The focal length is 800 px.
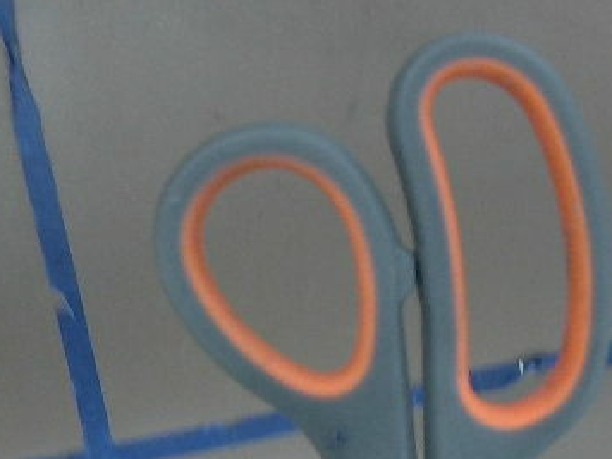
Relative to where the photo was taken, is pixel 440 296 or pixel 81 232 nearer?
pixel 440 296

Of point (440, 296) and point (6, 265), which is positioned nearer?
point (440, 296)

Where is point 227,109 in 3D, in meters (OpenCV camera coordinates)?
(-0.028, -0.043, 0.293)

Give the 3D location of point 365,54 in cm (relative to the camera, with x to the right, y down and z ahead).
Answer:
(2.2, -6.3, 29.5)

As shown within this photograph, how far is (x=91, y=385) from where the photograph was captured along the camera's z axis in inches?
11.63

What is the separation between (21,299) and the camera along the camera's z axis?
29.3cm

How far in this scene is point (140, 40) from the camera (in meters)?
0.291

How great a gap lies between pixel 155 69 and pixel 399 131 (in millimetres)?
92

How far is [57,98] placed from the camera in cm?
29.1

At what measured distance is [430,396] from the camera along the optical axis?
0.141m

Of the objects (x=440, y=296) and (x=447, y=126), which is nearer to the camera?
(x=440, y=296)

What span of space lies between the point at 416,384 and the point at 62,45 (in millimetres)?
169

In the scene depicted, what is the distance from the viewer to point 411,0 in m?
0.294

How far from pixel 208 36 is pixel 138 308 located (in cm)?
10.0

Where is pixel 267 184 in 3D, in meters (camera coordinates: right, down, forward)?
(-0.014, -0.016, 0.295)

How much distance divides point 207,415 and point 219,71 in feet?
0.412

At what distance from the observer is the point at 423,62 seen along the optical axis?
0.259 m

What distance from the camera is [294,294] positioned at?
11.70 inches

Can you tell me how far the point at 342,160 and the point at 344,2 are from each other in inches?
2.40

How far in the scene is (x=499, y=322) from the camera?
30.1cm
